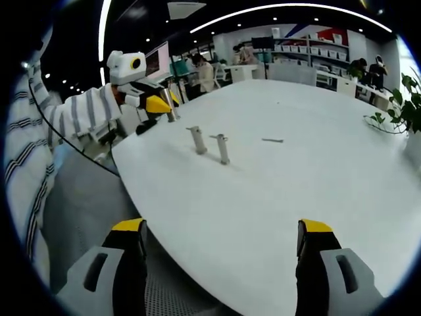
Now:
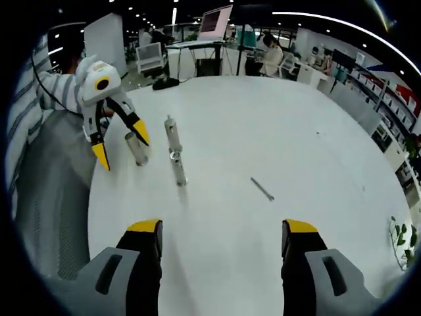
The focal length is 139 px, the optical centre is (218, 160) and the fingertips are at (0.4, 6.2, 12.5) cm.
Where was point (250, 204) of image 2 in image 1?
[275, 149]
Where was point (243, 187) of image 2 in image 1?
[263, 145]
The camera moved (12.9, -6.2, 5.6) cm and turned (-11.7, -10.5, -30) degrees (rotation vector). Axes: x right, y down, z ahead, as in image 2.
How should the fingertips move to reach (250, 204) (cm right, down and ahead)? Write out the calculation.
Match in image 1: (275, 149)
Lens distortion: small
Corrected for the turn = (275, 149) rotated by (11.7, 10.5, 30) degrees = (313, 160)
Parallax in x = 313 − 250 = 63 px
Pixels from centre = 313 − 218 = 95 px
Depth = (focal length × move right − pixels from centre × move ahead) / parallax = (139 × 12.9 − 95 × 5.6) / 63 = (1793.1 − 532) / 63 = 1261.1 / 63 = 20.0 cm
Right of the camera ≈ 4.9 cm
Down from the camera ≈ 6.7 cm
From the fingertips = (right, down, depth) − fingertips = (4.9, 6.7, 20.0) − (0.4, 6.2, 12.5) = (4.5, 0.5, 7.5) cm
Would the fingertips close on that exact spot? no
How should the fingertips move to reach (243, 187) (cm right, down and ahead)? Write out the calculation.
Match in image 1: (263, 145)
Lens distortion: small
Corrected for the turn = (263, 145) rotated by (11.7, 10.5, 30) degrees = (303, 149)
Parallax in x = 303 − 243 = 60 px
Pixels from centre = 303 − 218 = 85 px
Depth = (focal length × move right − pixels from centre × move ahead) / parallax = (139 × 12.9 − 85 × 5.6) / 60 = (1793.1 − 476) / 60 = 1317.1 / 60 = 22.0 cm
Right of the camera ≈ 4.1 cm
Down from the camera ≈ 4.3 cm
From the fingertips = (right, down, depth) − fingertips = (4.1, 4.3, 22.0) − (0.4, 6.2, 12.5) = (3.7, -1.9, 9.5) cm
Would the fingertips close on that exact spot? no
